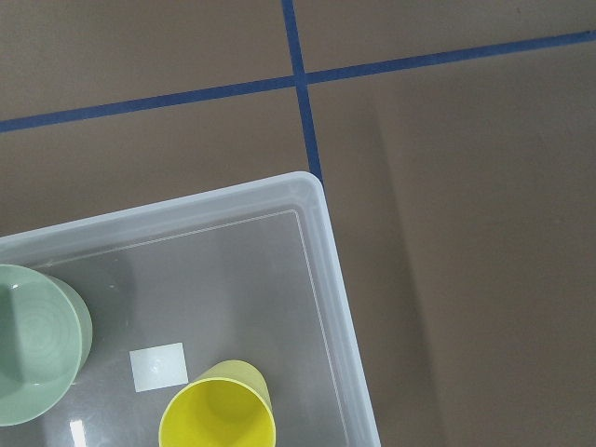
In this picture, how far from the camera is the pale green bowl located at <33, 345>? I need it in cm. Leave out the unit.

35.9

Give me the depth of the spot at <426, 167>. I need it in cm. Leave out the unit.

37.9

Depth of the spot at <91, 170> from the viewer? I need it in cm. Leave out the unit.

37.1

